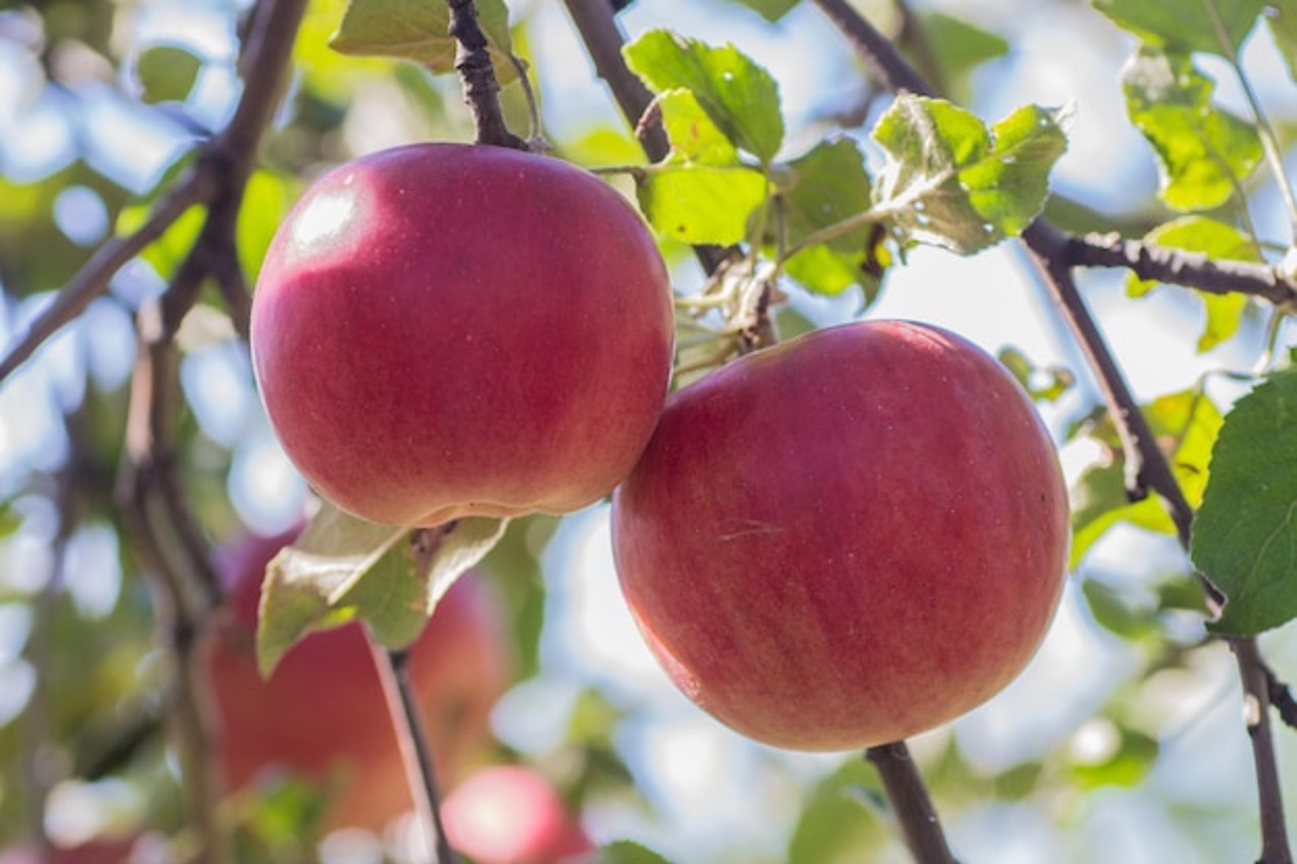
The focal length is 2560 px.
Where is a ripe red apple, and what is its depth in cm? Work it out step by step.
Location: (846, 537)
Edge pixels: (635, 616), (1053, 454)
Size in pixels = sqrt((1053 - 635)^2 + (616 - 454)^2) = 448 px
True size ≈ 7.7 cm
Distance from the camera = focal length * true size / size in pixels = 2560 * 7.7 / 448 = 44.0 cm
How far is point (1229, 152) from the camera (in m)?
0.54
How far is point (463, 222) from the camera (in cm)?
41.8
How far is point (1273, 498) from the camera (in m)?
0.45
